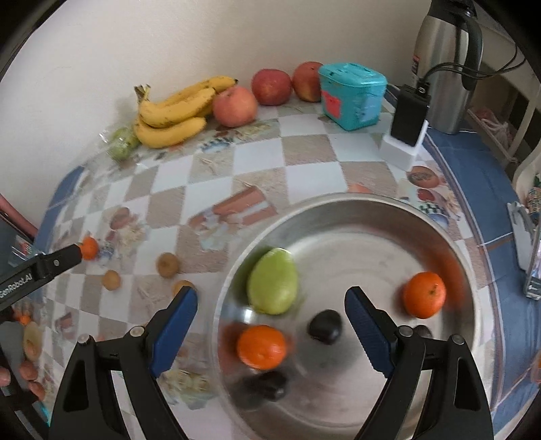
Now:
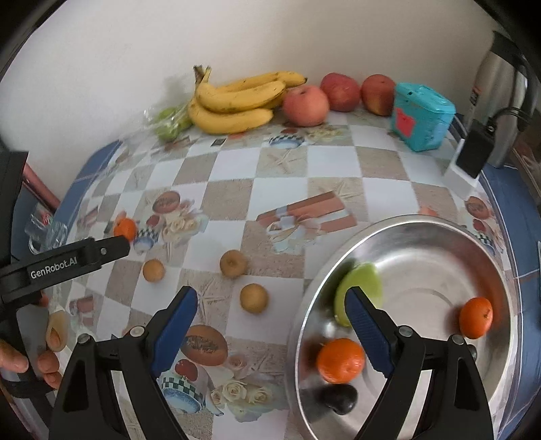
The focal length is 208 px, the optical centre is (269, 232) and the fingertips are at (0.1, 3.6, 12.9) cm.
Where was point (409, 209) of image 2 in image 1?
[336, 189]
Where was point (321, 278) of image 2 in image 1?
[230, 268]
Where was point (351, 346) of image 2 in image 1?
[270, 333]
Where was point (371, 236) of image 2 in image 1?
[283, 222]
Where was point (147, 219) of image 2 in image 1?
[105, 236]
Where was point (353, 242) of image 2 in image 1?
[260, 231]
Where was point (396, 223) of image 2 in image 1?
[310, 205]
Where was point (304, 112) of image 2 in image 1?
[230, 114]
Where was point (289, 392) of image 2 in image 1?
[213, 376]
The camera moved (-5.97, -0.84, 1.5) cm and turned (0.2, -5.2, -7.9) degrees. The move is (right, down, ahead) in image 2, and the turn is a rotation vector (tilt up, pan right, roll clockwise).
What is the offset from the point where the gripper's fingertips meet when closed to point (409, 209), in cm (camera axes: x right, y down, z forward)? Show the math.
Same point in image 1: (336, 189)
Lens distortion: too large to triangulate
Estimated depth ~ 19.6 cm
Right of the camera ~ 15.9 cm
Down from the camera ~ -2.7 cm
Offset = (right, down, depth) - fingertips = (15.9, -2.7, 19.6) - (0.1, 3.6, 12.9) = (15.8, -6.3, 6.7) cm
Is that point where the fingertips would close? no
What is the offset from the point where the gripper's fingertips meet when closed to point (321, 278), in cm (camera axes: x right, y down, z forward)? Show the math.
Same point in image 1: (230, 268)
Lens distortion: small
Without the rotation = (230, 268) rotated by (-0.2, 5.2, 7.9) degrees = (245, 264)
Disparity in x = 245 - 321 = -76 px
Pixels from centre = 245 - 269 = -24 px
Depth = (focal length * move right - pixels from centre * move ahead) / disparity = (208 * (-5.97) - (-24) * 1.5) / (-76) = (-1241.76 - (-36)) / (-76) = -1205.76 / (-76) = 15.9 cm
Right of the camera ~ 4.1 cm
Down from the camera ~ 3.6 cm
Offset = (right, down, depth) - fingertips = (4.1, 3.6, 15.9) - (0.1, 3.6, 12.9) = (4.0, 0.0, 3.0) cm
Is that point where the fingertips would close? no
